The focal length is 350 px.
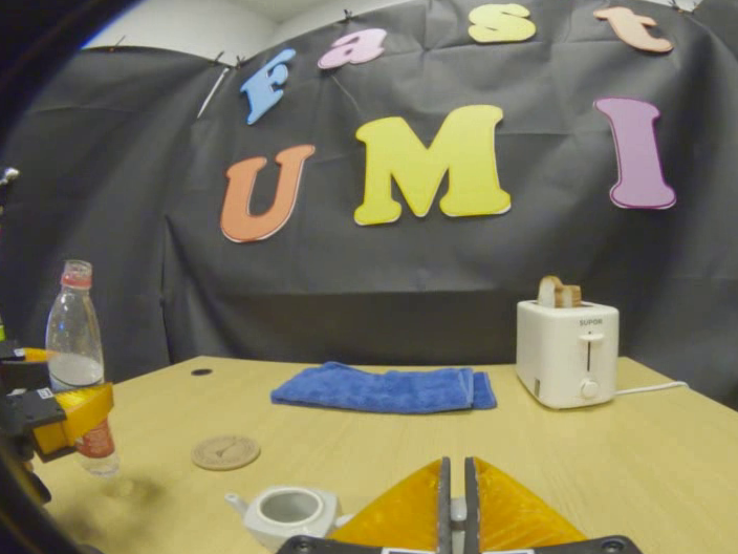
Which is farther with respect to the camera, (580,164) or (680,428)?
(580,164)

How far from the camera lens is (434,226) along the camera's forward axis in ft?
2.388

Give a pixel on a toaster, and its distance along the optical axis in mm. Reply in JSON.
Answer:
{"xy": [568, 352], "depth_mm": 392}

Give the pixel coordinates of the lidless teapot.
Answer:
(287, 511)

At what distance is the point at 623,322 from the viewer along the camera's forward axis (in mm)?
562

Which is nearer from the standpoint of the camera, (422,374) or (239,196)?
(422,374)

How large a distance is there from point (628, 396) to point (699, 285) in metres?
0.342

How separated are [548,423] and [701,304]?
48.0 cm

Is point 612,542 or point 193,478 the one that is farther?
point 193,478

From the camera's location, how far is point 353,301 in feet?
2.621

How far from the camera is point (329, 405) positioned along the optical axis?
52.0 centimetres

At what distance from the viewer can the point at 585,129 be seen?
58.0 centimetres

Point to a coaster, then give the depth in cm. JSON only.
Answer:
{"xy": [225, 452], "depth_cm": 35.0}

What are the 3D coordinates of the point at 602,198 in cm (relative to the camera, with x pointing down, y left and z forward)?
(-20.2, -44.7, 56.6)

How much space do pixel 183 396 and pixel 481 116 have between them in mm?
922

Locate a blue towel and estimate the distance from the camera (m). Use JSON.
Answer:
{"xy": [382, 389], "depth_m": 0.549}

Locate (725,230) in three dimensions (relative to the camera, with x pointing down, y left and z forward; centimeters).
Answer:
(-16.3, -70.5, 42.4)

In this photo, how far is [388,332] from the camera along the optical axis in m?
0.774

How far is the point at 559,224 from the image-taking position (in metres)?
0.607

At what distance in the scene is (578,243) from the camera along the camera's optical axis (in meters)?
0.595

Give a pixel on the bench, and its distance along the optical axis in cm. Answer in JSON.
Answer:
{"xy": [689, 472], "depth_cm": 16.4}

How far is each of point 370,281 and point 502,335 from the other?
1.048ft
